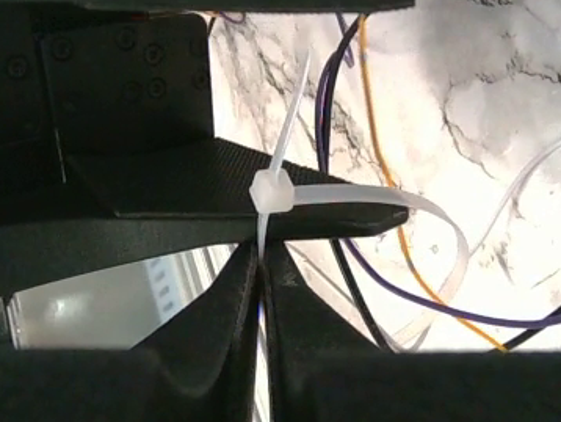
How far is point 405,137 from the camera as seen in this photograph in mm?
243

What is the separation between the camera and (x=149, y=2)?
0.385 ft

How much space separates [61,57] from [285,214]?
73 millimetres

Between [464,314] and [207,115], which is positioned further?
[464,314]

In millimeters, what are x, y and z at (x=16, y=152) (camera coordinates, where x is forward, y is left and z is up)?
(157, 68, 15)

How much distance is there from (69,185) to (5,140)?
20mm

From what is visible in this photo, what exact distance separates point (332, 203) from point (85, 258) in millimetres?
59

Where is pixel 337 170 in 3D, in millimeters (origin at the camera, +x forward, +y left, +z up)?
(276, -25, 18)

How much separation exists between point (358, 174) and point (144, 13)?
0.13m

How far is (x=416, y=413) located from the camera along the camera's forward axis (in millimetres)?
32

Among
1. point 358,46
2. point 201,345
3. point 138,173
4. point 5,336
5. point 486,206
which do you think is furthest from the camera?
point 5,336

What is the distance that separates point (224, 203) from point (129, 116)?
0.05m

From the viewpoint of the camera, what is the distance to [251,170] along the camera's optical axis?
162mm

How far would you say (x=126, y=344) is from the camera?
1.621 feet

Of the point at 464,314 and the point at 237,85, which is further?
the point at 237,85

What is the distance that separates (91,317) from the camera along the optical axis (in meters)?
0.55

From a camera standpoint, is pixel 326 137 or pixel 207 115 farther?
pixel 326 137

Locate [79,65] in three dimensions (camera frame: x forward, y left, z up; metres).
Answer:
(0.159, 0.053, 0.038)

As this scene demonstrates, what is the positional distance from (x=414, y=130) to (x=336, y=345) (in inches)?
6.62

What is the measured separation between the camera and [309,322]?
0.09m

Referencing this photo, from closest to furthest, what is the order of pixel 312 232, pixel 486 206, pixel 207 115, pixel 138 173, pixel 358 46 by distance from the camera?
pixel 312 232
pixel 138 173
pixel 207 115
pixel 486 206
pixel 358 46

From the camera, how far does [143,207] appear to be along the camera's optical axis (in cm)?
14.2

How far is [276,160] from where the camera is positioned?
161 millimetres
